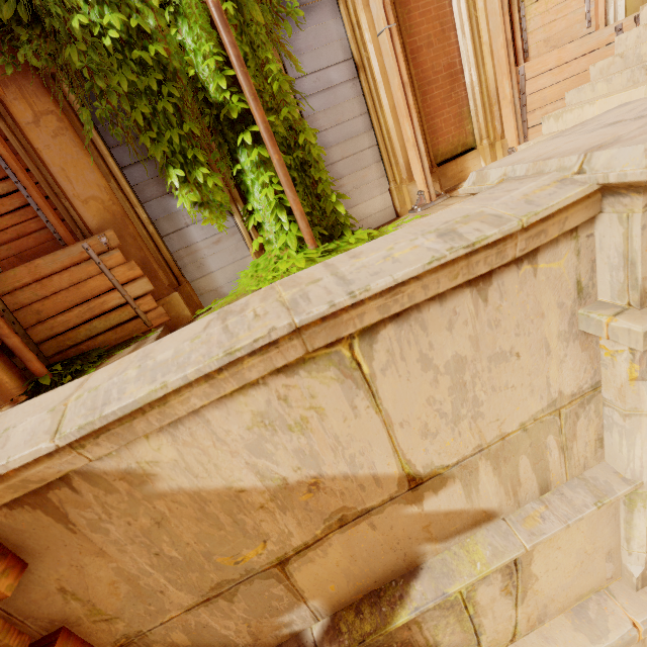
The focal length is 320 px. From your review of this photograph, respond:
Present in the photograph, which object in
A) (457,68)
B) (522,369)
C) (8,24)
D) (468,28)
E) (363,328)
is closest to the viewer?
(363,328)

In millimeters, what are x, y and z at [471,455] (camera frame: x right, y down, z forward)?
(441, 393, 964)

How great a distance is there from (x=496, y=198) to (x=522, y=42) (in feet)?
25.5

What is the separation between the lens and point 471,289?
78 cm

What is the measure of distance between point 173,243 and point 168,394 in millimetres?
5393

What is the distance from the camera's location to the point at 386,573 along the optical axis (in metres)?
1.05

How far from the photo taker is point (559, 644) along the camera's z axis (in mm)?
1266

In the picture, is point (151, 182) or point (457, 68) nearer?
point (151, 182)

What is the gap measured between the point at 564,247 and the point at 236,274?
5.51 m

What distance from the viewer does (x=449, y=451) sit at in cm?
94

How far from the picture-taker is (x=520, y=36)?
5773 millimetres

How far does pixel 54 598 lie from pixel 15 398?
16.2 feet

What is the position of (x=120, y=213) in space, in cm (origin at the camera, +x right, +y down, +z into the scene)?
(-301, -163, 481)

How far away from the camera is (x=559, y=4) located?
555cm

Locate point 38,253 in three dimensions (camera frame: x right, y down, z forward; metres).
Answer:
(-4.20, -1.04, 4.77)

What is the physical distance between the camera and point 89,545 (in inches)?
29.5

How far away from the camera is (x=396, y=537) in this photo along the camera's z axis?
1.00 metres

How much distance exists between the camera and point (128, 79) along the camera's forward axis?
13.8 ft

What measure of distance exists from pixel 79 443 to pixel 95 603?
49 centimetres

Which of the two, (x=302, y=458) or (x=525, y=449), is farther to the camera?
(x=525, y=449)

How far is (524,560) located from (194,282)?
220 inches

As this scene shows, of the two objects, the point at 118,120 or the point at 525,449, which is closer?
the point at 525,449

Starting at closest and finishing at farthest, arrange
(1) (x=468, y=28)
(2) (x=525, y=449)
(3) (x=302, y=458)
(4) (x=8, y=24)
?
1. (3) (x=302, y=458)
2. (2) (x=525, y=449)
3. (4) (x=8, y=24)
4. (1) (x=468, y=28)
